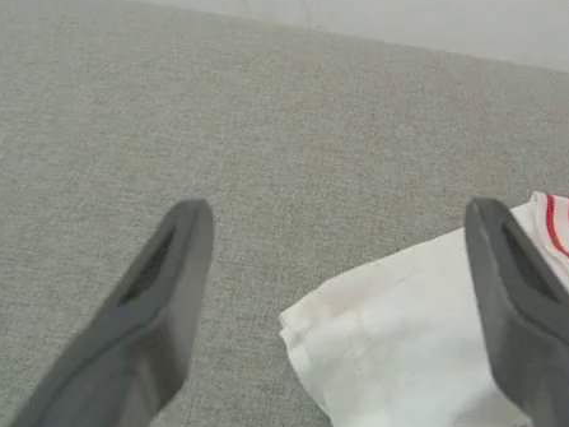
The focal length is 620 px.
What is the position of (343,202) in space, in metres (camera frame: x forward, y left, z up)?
(0.286, -0.027, 0.005)

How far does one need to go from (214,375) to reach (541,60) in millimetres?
511

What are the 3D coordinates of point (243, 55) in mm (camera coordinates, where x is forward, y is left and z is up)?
(405, 26, 102)

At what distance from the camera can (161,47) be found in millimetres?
409

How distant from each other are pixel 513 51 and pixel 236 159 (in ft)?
1.328

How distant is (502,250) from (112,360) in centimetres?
5.5

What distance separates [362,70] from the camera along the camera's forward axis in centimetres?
39.5

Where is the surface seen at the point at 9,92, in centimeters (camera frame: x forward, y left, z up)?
(35.6, 14.9, 6.6)

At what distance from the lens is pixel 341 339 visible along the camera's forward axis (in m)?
0.214

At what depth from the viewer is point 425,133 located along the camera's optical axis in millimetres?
337

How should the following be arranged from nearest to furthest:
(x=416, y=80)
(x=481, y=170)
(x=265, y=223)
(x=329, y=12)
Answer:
(x=265, y=223) → (x=481, y=170) → (x=416, y=80) → (x=329, y=12)

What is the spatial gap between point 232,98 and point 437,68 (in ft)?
0.476

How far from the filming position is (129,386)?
77mm

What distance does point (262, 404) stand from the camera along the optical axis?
0.699ft

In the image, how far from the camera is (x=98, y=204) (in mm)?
282

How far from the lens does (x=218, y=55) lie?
40.3 cm

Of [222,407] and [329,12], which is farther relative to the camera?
[329,12]

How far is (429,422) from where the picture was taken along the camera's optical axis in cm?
19.4

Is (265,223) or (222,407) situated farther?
(265,223)

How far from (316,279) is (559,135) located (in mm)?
188

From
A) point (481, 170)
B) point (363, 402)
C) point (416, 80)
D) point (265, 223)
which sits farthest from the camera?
point (416, 80)

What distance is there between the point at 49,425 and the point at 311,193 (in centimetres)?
22.4

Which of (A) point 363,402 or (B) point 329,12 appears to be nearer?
(A) point 363,402
